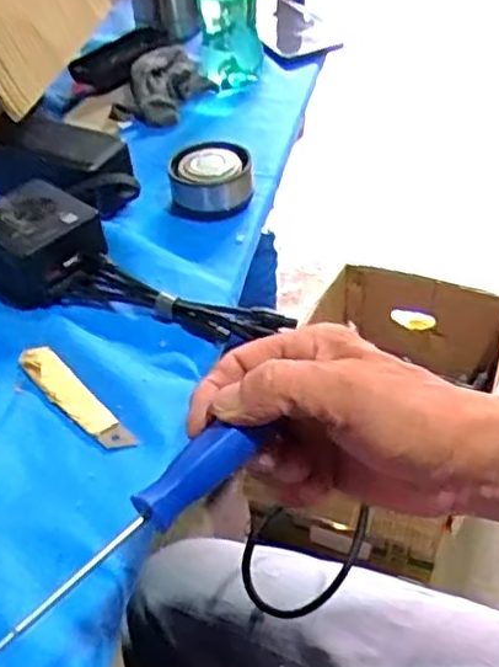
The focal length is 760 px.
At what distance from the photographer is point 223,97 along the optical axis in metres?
0.772

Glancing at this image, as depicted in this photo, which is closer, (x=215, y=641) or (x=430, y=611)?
(x=430, y=611)

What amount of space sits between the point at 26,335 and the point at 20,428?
0.265 feet

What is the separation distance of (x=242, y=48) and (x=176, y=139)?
0.149m

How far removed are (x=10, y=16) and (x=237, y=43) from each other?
244mm

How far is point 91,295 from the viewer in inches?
21.58

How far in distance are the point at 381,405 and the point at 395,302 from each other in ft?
3.248

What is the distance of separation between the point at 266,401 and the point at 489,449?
9.2cm

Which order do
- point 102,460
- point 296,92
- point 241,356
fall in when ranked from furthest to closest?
point 296,92, point 102,460, point 241,356

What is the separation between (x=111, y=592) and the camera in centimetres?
37.8

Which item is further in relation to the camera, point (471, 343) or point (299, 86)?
point (471, 343)

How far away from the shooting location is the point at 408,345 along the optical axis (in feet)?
4.258

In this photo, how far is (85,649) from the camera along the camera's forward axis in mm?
358

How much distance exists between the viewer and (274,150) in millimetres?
690

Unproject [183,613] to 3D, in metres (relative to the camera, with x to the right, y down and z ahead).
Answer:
(-0.049, 0.206, 0.542)

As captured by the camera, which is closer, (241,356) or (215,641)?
(241,356)

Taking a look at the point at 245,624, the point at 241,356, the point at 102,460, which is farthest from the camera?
the point at 245,624

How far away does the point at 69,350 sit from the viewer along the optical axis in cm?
51.1

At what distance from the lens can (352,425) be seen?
0.964 feet

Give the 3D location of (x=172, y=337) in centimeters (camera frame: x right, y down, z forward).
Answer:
(-5.2, 0.4, 51.5)

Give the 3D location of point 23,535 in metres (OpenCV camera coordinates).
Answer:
(-0.124, 0.112, 0.411)

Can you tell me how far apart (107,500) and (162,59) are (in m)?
0.507

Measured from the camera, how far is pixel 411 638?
1.452ft
